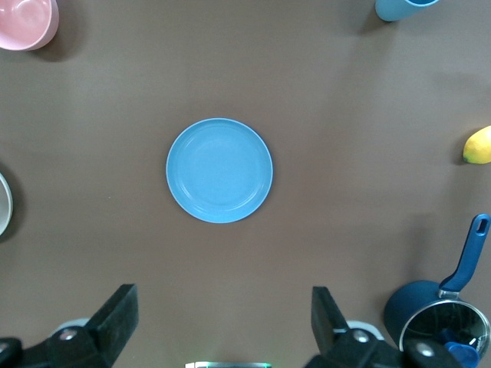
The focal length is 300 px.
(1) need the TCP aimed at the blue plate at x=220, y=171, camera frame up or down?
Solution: Camera frame says up.
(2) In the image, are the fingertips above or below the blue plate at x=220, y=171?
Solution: The fingertips appear below the blue plate at x=220, y=171 in the image.
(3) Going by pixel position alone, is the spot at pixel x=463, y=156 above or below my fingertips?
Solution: The spot at pixel x=463, y=156 appears above the fingertips in the frame.
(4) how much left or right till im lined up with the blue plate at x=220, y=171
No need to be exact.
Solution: Should be 4 cm left.
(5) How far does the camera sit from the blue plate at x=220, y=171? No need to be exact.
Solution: Depth: 57 cm.
